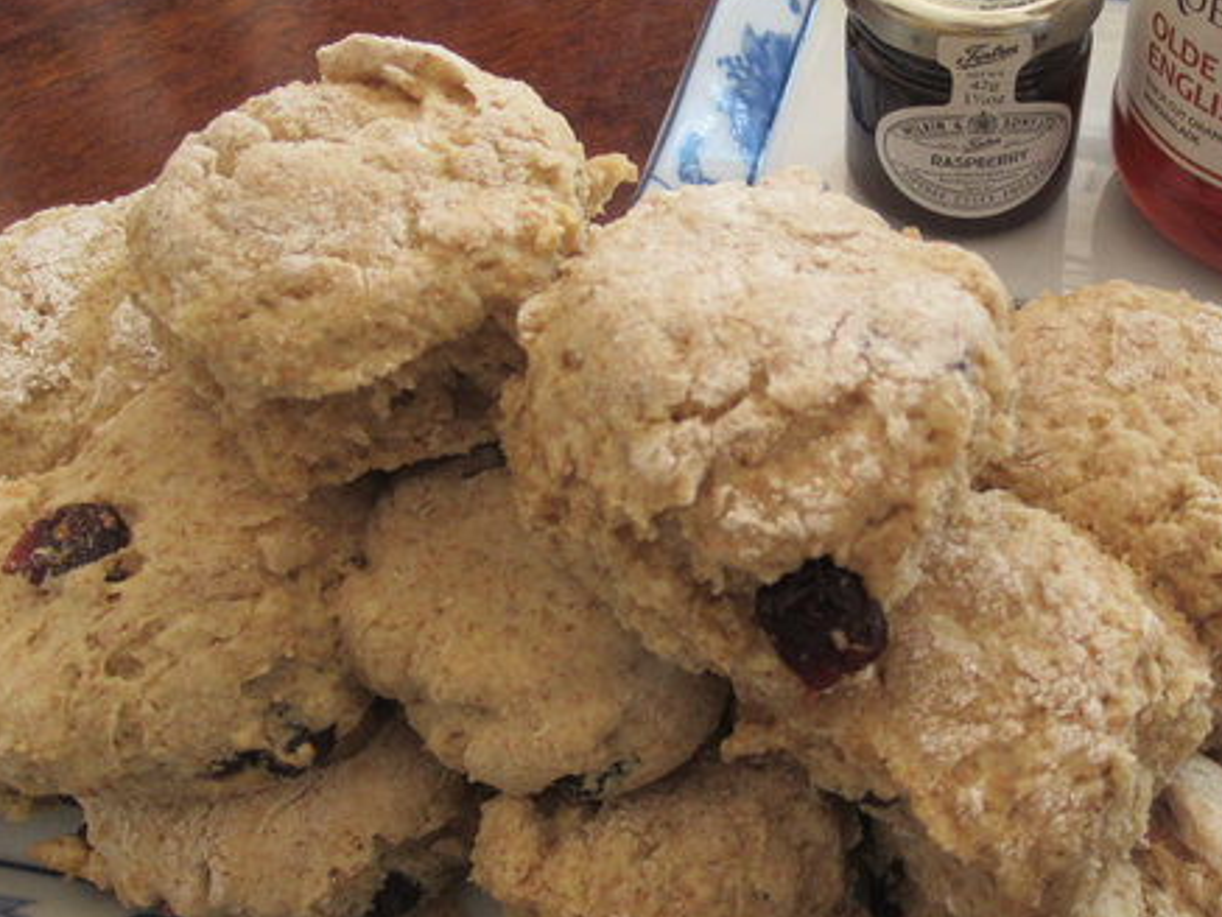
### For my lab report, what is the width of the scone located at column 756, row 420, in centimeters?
5.8

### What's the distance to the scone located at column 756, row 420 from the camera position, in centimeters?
25.8

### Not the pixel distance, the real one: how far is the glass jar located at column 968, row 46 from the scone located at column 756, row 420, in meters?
0.125

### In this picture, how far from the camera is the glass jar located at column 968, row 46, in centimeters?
36.2

